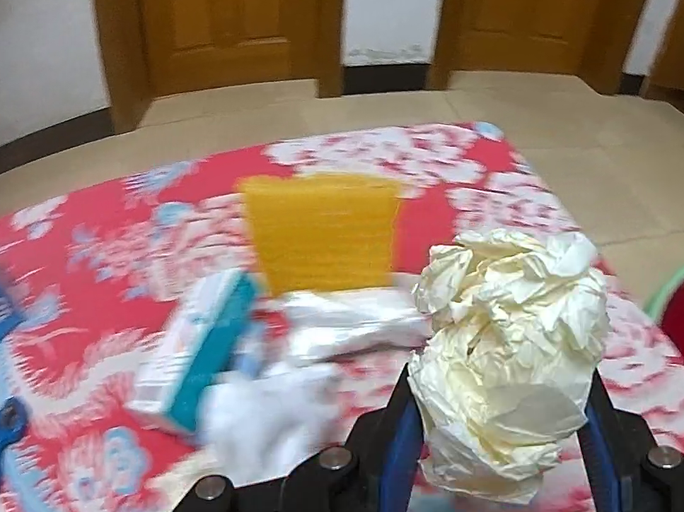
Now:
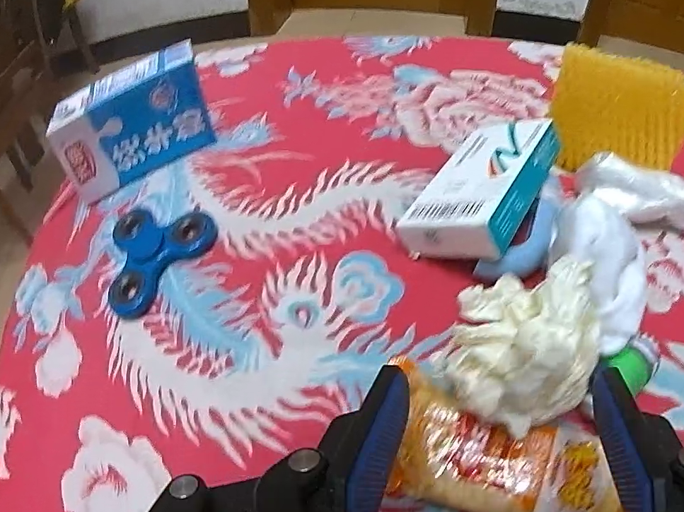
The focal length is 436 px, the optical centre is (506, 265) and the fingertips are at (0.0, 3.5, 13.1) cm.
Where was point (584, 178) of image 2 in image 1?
[286, 320]
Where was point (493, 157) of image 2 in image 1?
[186, 327]
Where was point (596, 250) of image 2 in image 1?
[234, 437]
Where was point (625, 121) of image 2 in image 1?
[318, 248]
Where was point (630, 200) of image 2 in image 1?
[329, 336]
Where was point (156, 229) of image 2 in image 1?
out of view
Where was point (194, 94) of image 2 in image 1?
out of view
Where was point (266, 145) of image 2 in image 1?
[55, 320]
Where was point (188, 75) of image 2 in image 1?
out of view
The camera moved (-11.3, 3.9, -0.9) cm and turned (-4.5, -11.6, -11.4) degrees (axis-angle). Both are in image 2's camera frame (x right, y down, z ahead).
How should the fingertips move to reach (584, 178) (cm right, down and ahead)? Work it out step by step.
Match in image 1: (286, 320)
Lens distortion: too large to triangulate
Depth by eye ≈ 22.8 cm
Right of the camera ≈ 4.2 cm
Down from the camera ≈ -4.7 cm
From the fingertips = (right, down, depth) − fingertips = (4.2, -4.7, 22.8) − (0.0, 3.5, 13.1) = (4.2, -8.2, 9.7) cm
If I closed now, would that point be between the fingertips? no
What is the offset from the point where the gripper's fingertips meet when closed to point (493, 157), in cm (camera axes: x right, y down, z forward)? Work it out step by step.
Match in image 1: (186, 327)
Lens distortion: too large to triangulate
Depth by eye ≈ 20.8 cm
Right of the camera = (x − centre x) × depth / focal length = (493 − 506) × 20.8 / 436 = -0.6 cm
Down from the camera = (y − centre y) × depth / focal length = (157 − 265) × 20.8 / 436 = -5.2 cm
From the fingertips = (right, down, depth) − fingertips = (-0.6, -5.2, 20.8) − (0.0, 3.5, 13.1) = (-0.6, -8.7, 7.7) cm
If I closed now, would that point be between the fingertips? no
